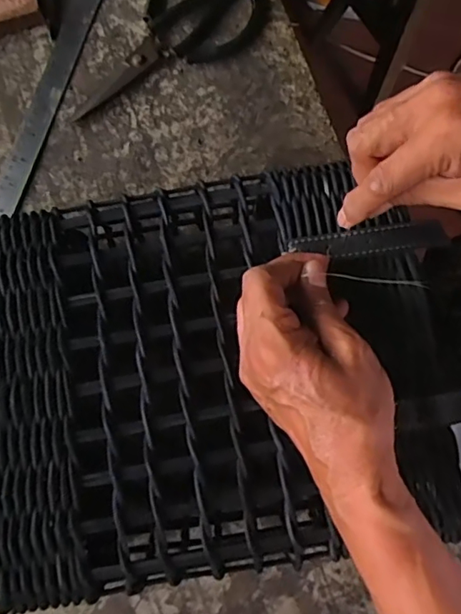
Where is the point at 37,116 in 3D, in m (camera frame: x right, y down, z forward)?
(-0.179, -0.177, 0.484)

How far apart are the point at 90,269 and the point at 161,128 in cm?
20.4

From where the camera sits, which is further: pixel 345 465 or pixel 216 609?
pixel 216 609

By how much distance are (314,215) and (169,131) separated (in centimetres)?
20.7

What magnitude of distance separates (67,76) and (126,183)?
123mm

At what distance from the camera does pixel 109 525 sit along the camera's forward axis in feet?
1.048

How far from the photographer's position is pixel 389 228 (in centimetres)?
33.8

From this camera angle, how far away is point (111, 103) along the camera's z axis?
1.609 feet

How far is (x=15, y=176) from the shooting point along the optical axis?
47.5cm

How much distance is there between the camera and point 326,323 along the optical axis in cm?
29.4

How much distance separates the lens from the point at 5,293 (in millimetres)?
341

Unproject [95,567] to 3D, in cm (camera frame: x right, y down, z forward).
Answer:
(-7.7, 14.7, 32.1)

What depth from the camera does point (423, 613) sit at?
251 mm

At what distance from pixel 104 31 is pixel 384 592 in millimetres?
501

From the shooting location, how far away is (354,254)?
33.8 centimetres

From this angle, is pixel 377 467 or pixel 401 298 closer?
pixel 377 467

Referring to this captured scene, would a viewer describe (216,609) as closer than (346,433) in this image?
No

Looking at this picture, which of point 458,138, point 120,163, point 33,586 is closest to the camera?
point 458,138

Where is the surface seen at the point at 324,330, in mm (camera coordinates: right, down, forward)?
(50, 12, 292)

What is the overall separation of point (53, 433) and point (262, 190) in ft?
0.655

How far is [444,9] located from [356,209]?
1626mm

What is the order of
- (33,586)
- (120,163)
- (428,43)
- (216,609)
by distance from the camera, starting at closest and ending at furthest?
(33,586)
(216,609)
(120,163)
(428,43)

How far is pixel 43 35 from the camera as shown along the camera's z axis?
1.621ft
